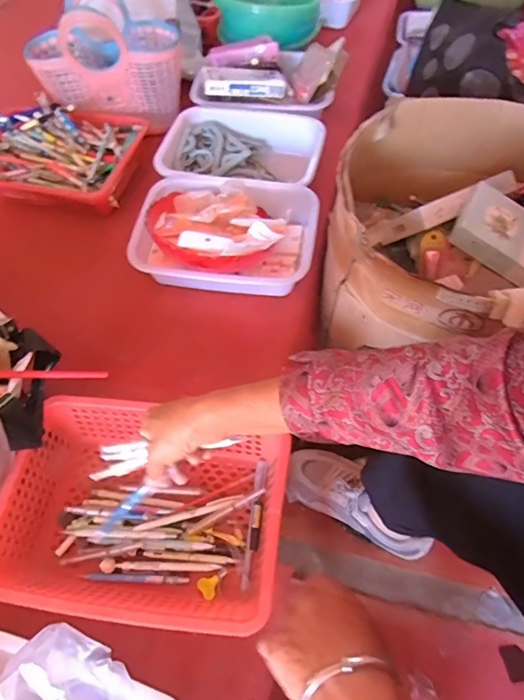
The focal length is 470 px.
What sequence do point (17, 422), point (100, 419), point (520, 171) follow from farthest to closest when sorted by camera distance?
point (520, 171) > point (100, 419) > point (17, 422)

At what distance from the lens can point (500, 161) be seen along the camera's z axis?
0.79m

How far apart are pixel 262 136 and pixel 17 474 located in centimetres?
76.0

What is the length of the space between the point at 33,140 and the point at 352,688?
102.7cm

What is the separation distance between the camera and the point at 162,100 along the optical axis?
0.97 metres

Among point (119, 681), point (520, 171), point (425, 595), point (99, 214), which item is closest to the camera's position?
point (119, 681)

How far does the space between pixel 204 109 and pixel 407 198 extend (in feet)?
1.45

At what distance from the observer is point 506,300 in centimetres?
54.4

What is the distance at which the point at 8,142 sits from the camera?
0.94 metres

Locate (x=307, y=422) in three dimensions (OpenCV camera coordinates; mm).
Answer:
(35, 56, 361)

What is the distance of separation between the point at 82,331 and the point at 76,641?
0.74 m

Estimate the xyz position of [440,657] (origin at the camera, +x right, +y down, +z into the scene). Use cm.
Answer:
(24.6, 42.3, 63.0)

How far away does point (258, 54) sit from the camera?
101.7 cm

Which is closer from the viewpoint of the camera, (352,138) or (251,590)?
(251,590)

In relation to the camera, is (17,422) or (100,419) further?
(100,419)

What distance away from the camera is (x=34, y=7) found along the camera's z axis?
1.46 meters

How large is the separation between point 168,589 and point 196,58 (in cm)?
107.5

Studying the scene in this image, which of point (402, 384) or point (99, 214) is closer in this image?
point (402, 384)

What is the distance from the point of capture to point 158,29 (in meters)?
0.94

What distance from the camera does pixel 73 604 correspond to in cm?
48.2

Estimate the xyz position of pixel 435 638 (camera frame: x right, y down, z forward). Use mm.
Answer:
(243, 404, 642)

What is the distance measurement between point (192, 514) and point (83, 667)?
0.634ft

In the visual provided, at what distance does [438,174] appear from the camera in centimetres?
83.9
